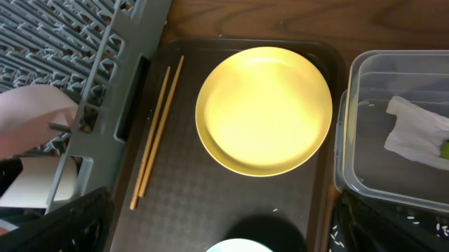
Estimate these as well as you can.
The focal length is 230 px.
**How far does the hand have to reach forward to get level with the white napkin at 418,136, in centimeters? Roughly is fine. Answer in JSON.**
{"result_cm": 15}

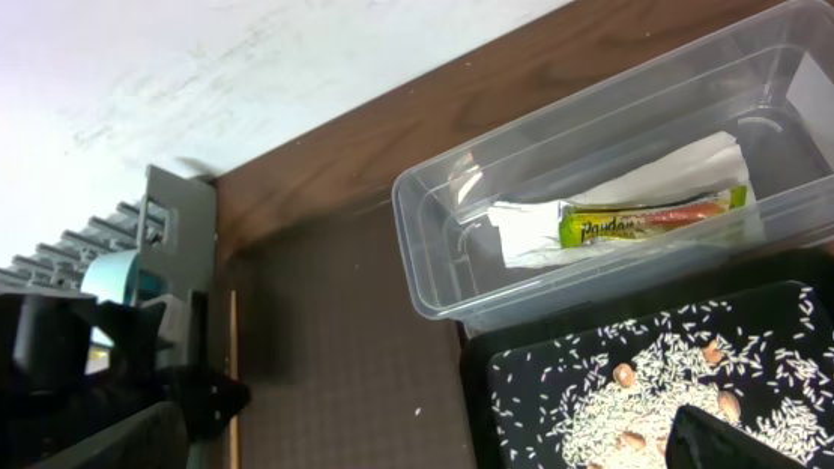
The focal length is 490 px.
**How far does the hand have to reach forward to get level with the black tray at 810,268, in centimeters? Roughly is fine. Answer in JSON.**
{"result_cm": 24}

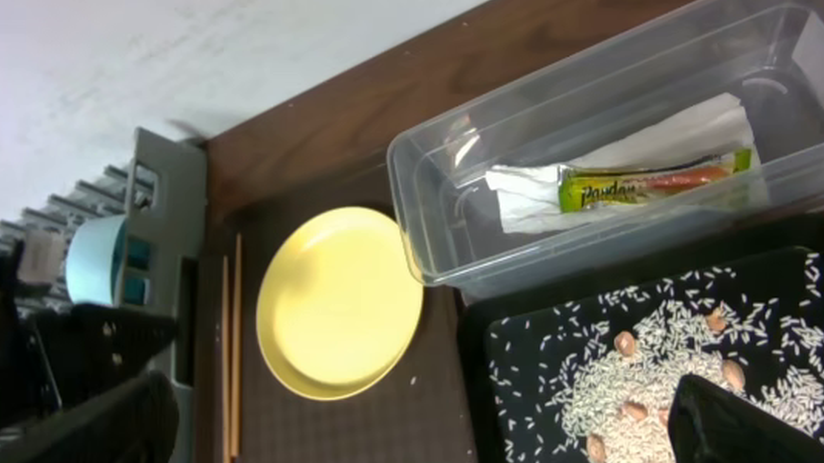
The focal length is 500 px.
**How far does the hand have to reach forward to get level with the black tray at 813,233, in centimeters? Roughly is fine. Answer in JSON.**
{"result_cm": 24}

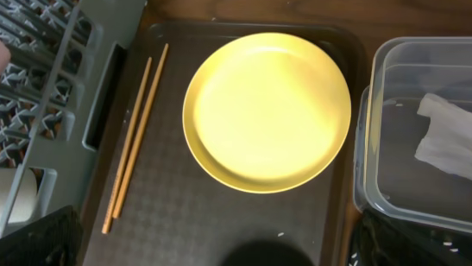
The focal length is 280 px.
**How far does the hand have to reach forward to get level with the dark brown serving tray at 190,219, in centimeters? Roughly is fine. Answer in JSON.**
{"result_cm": 18}

